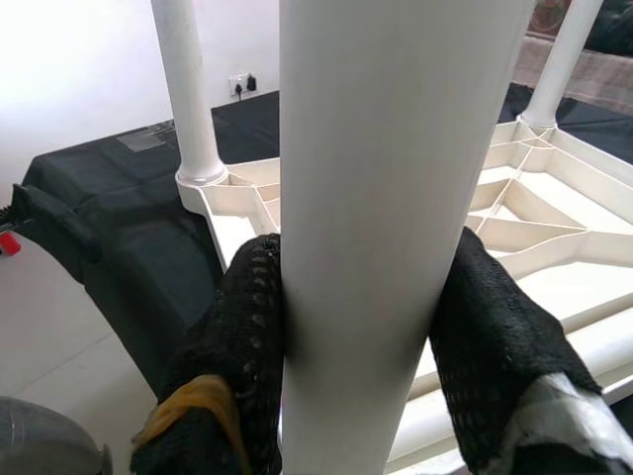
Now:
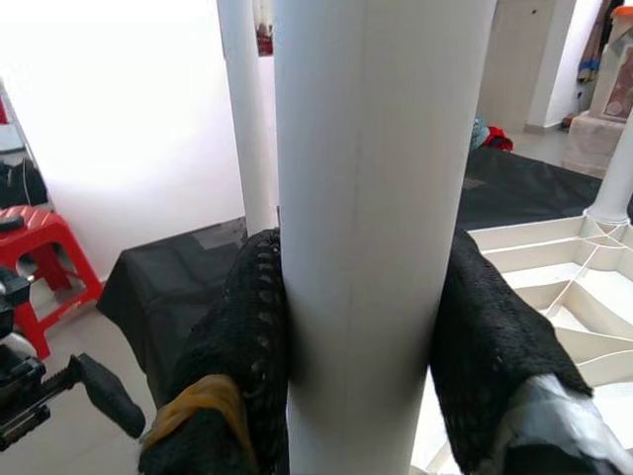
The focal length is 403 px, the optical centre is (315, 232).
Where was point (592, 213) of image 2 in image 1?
[525, 118]
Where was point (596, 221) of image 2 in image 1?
[529, 125]
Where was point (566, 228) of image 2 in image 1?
[501, 133]
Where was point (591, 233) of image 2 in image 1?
[524, 136]
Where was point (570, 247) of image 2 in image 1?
[507, 150]
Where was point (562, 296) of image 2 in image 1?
[503, 194]
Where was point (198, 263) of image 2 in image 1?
[130, 166]
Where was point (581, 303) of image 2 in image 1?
[519, 198]
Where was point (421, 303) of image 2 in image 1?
on the gripper
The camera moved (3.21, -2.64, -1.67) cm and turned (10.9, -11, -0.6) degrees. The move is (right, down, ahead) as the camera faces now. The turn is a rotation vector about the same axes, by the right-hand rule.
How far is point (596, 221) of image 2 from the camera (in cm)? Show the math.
In image 1: (529, 125)
Lens distortion: small
With the camera's turn undone = (529, 125) rotated by (-10.9, 11, 0.6) degrees = (632, 198)
Shift in x = 632 − 596 = 36 px
Pixels from centre = 632 − 315 = 317 px
Depth = (focal length × move right − pixels from centre × move ahead) / shift = (403 × 3.21 − 317 × (-1.67)) / 36 = (1293.63 − (-529.39)) / 36 = 1823.02 / 36 = 50.6 cm
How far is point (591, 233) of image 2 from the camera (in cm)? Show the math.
In image 1: (524, 136)
Lens distortion: small
With the camera's turn undone = (524, 136) rotated by (-10.9, 11, 0.6) degrees = (627, 210)
Shift in x = 627 − 591 = 36 px
Pixels from centre = 627 − 315 = 312 px
Depth = (focal length × move right − pixels from centre × move ahead) / shift = (403 × 3.21 − 312 × (-1.67)) / 36 = (1293.63 − (-521.04)) / 36 = 1814.67 / 36 = 50.4 cm
